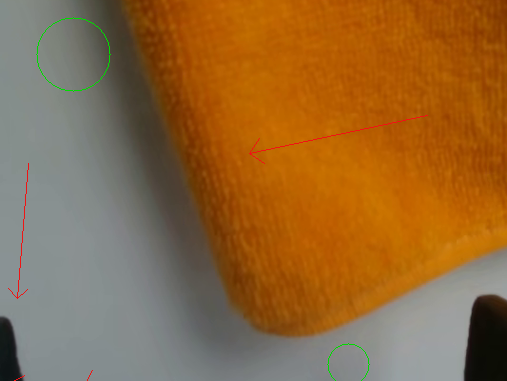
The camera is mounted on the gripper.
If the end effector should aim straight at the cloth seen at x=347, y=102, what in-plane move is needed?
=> 1.9 cm to the right and 3.9 cm up
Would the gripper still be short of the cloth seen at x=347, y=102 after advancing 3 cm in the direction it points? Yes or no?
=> no
